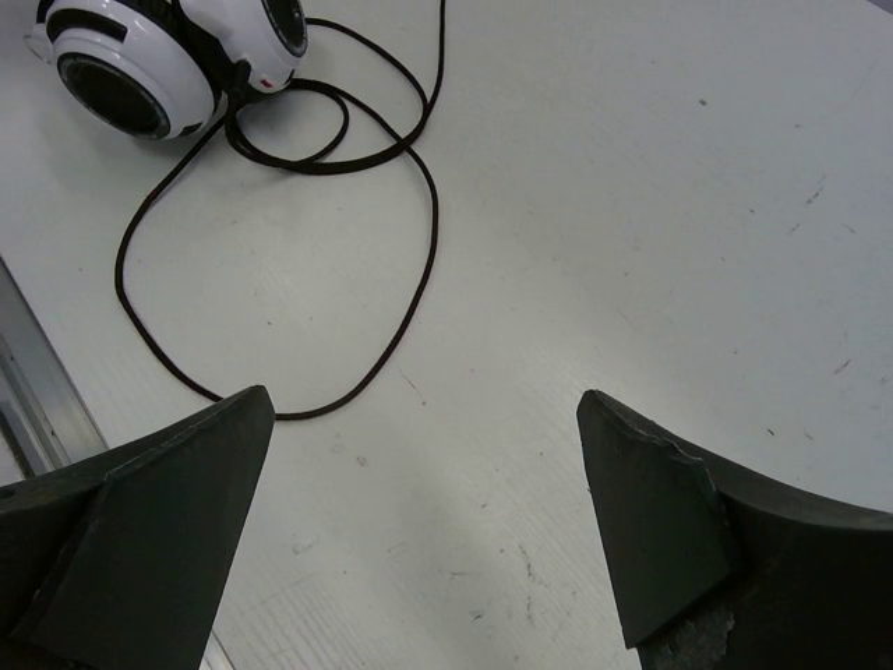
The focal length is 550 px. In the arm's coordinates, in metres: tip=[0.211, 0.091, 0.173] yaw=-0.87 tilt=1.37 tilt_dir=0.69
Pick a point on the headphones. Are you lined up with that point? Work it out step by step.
Headphones: at (141, 71)
Spot straight below the gripper: (427, 512)
Error right in the picture ≈ -0.174 m
Error up in the picture ≈ 0.237 m
Picture right, in the arm's axes = (cos(yaw), sin(yaw)) = (cos(-0.87), sin(-0.87)) = (0.645, -0.764)
Picture up, in the arm's axes = (-sin(yaw), cos(yaw)) = (0.764, 0.645)
Move = error right · picture right + error up · picture up = -0.174 · (0.645, -0.764) + 0.237 · (0.764, 0.645) = (0.069, 0.286) m
Target = tip + move = (0.211, 0.091) + (0.069, 0.286) = (0.280, 0.377) m
Length of the move = √(0.069² + 0.286²) = 0.294 m
Lined up (within 0.02 m)? 0.294 ≥ 0.02, so no
